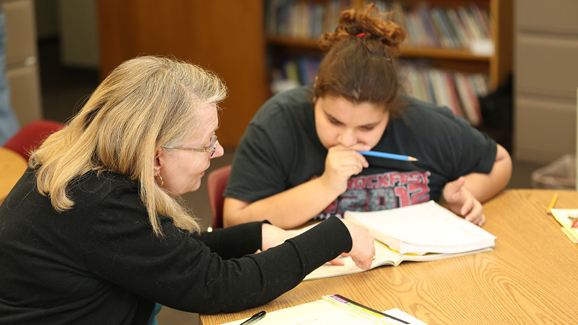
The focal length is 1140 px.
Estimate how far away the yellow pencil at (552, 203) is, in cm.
261.7
